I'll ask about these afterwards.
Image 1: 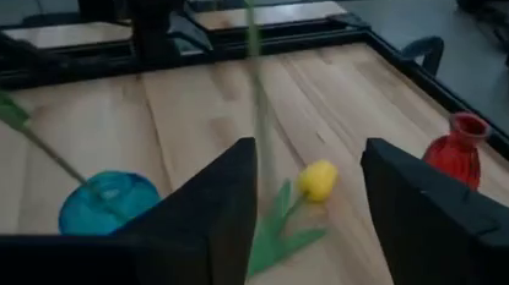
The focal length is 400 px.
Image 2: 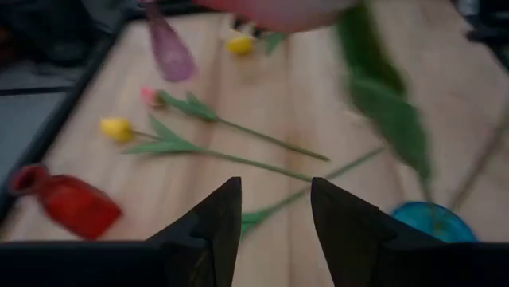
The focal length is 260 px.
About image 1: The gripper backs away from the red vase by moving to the left.
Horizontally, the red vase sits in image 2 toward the left.
